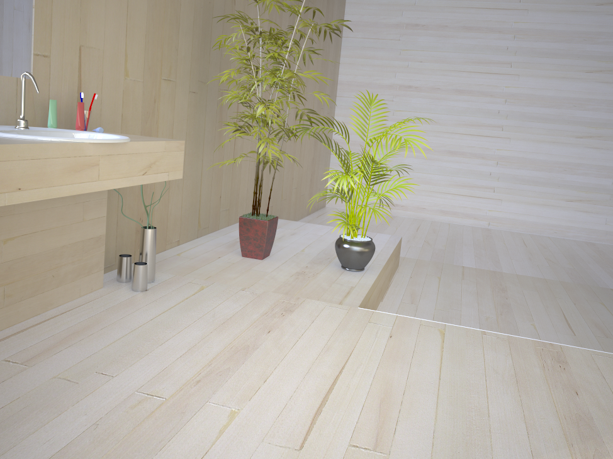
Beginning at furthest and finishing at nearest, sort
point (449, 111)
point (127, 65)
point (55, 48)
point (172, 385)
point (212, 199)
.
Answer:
point (449, 111) > point (212, 199) > point (127, 65) > point (55, 48) > point (172, 385)

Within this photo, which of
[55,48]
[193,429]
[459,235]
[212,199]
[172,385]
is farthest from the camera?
[459,235]

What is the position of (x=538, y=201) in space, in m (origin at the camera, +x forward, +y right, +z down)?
(7.10, 2.96, -0.36)

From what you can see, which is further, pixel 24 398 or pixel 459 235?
pixel 459 235

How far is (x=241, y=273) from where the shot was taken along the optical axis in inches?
129

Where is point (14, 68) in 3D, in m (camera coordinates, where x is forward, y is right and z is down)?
(2.21, -1.18, -0.65)

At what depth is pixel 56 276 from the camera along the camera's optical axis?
2457mm

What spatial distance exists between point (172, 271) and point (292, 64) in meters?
3.11

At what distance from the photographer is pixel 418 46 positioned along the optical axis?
23.5 ft

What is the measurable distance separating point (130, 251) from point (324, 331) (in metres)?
1.36

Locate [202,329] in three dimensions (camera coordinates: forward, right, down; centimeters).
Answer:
(241, -44, 42)

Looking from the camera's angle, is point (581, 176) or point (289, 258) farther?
point (581, 176)

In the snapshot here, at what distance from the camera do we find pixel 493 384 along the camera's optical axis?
2144 mm

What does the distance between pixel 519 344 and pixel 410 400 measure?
873 mm

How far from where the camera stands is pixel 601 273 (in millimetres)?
5325

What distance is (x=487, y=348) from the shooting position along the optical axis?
2490 mm

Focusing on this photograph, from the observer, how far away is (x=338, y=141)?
768 centimetres

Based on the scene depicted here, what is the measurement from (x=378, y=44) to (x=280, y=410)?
6.38m

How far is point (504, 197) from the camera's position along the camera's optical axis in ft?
23.6

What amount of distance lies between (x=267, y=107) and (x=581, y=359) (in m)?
2.11

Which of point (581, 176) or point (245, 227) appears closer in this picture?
point (245, 227)

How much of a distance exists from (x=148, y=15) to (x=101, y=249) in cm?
133

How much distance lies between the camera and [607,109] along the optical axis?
671cm
